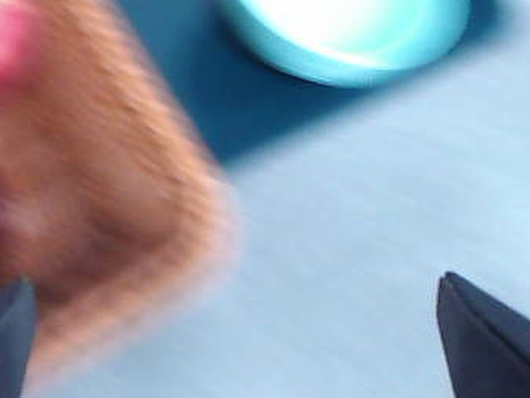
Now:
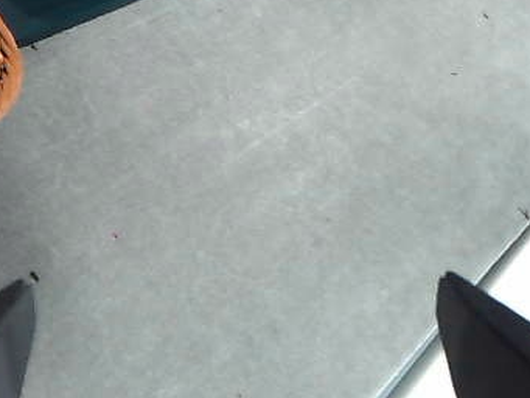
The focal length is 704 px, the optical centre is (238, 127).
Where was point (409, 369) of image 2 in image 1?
out of view
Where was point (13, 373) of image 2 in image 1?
on the gripper
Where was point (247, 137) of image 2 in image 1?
hidden
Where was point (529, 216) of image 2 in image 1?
out of view
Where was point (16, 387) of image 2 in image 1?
on the gripper
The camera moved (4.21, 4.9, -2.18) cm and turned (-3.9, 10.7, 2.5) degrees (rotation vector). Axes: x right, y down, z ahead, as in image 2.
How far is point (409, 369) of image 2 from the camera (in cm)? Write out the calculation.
Same point in image 1: out of view, so can't triangulate
Depth by eye: about 39.1 cm
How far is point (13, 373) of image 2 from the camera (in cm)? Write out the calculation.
Same point in image 1: it moves with the camera, so can't triangulate
Depth by eye: about 11.2 cm
